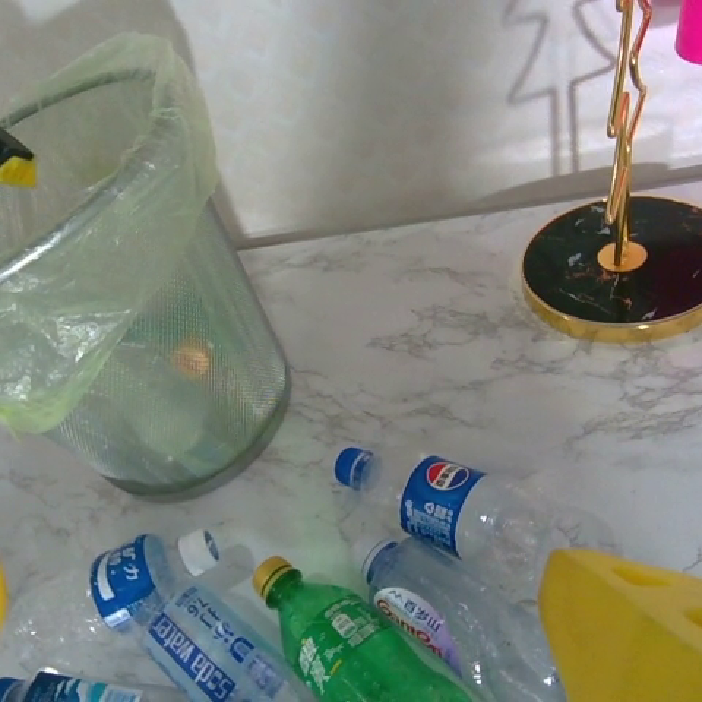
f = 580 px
From the jaws, the blue Pepsi label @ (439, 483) is off to the right as seen in the photo.
To align with the gripper, the green bottle must be shifted in the image frame to the left.
Looking at the image, the blue Pepsi label is positioned relative to the green bottle in this vertical direction: up.
